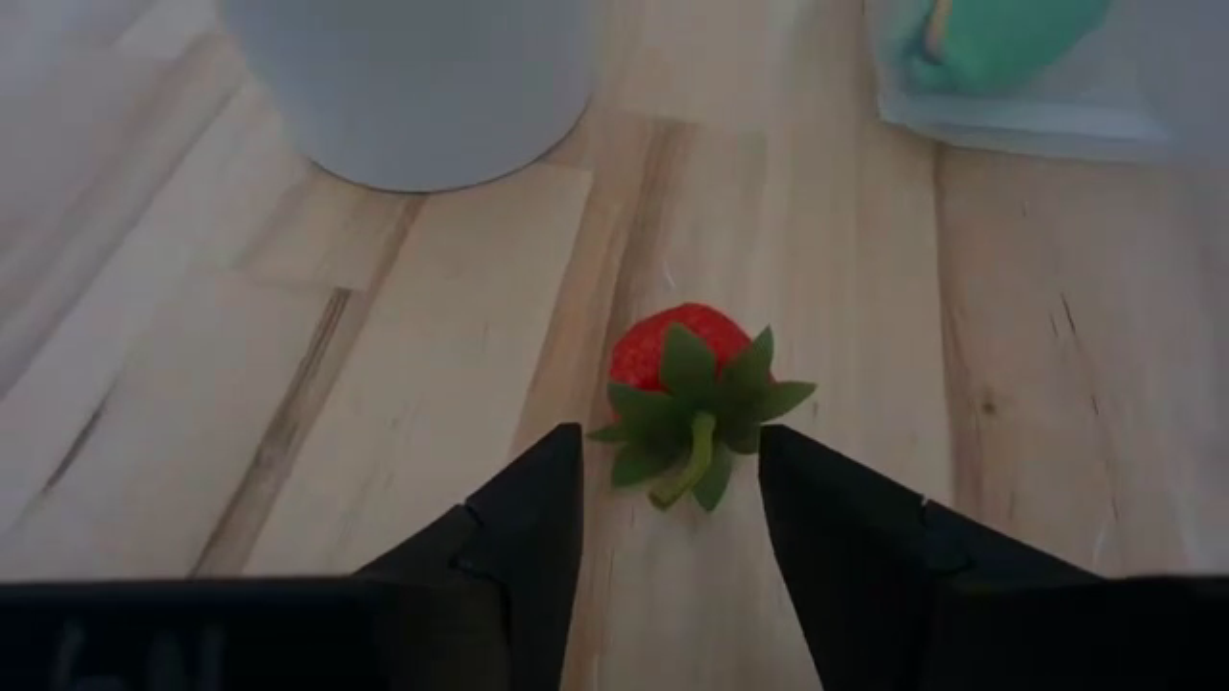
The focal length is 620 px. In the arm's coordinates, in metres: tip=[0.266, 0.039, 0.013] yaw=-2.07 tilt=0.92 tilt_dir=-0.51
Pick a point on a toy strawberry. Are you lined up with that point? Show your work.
Toy strawberry: at (686, 392)
Going straight down, the gripper lands at: (673, 476)
Gap right in the image: about 0.002 m
Gap up in the image: about 0.011 m
Image right, in the arm's axes = (cos(yaw), sin(yaw)) = (cos(-2.07), sin(-2.07)) = (-0.479, -0.878)
Image up, in the arm's axes = (-sin(yaw), cos(yaw)) = (0.878, -0.479)
Move = gap right * image right + gap up * image up = 0.002 * (-0.479, -0.878) + 0.011 * (0.878, -0.479) = (0.009, -0.007) m
Goal = tip + move = (0.266, 0.039) + (0.009, -0.007) = (0.275, 0.032) m
Length of the move = sqrt(0.009^2 + (-0.007)^2) = 0.011 m
Lined up (within 0.02 m)? 0.011 < 0.02, so yes
